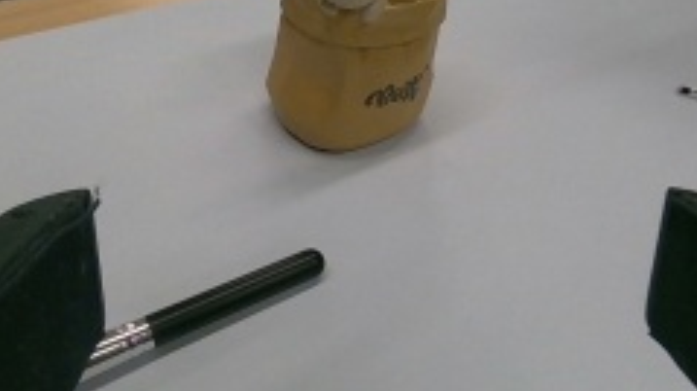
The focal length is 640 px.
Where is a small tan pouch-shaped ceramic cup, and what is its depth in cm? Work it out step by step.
Position in the image: (357, 51)
Edges: (277, 25), (432, 58)
Apparent size = √((432 − 277)² + (58 − 25)²) = 158 px
Real size ≈ 7.5 cm
Distance from the camera = focal length × real size / apparent size = 640 × 7.5 / 158 = 30.4 cm
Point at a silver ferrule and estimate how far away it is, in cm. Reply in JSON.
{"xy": [123, 339], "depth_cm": 21.8}
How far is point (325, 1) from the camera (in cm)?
26.6
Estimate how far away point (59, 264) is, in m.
0.083
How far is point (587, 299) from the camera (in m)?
0.258
